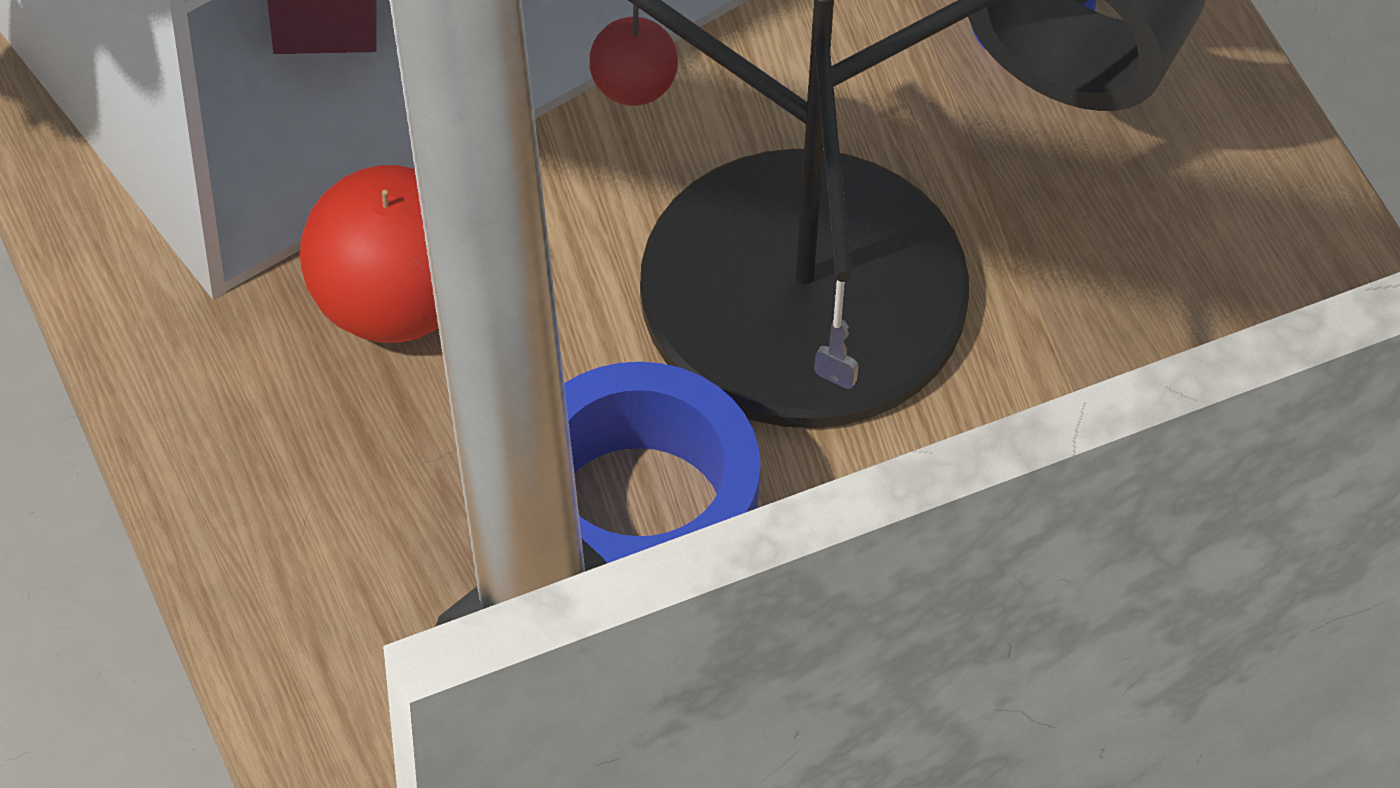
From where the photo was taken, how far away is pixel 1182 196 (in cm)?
192.3

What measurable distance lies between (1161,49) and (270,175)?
0.42m

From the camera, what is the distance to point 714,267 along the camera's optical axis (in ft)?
6.16

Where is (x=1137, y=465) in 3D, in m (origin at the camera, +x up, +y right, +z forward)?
(-0.021, 0.131, 1.207)

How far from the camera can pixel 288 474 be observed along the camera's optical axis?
5.999 ft

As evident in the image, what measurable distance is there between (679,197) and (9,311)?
3.976ft

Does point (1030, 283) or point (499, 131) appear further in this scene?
point (1030, 283)

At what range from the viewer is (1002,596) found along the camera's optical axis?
1.24m

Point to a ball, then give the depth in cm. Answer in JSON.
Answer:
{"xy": [633, 61], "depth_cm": 178.8}

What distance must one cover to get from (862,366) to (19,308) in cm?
129.3

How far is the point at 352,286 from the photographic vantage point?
181.6 cm

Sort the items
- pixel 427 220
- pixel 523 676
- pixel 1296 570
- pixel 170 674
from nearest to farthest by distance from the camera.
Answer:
1. pixel 523 676
2. pixel 1296 570
3. pixel 427 220
4. pixel 170 674

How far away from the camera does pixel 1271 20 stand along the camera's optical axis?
10.417 feet

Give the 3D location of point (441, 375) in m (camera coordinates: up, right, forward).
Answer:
(0.009, -0.119, 1.859)

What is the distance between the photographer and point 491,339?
1.48m

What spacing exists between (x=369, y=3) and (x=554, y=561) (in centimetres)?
42.2

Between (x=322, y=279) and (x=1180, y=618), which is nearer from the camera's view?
(x=1180, y=618)

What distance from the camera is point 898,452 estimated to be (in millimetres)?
1840
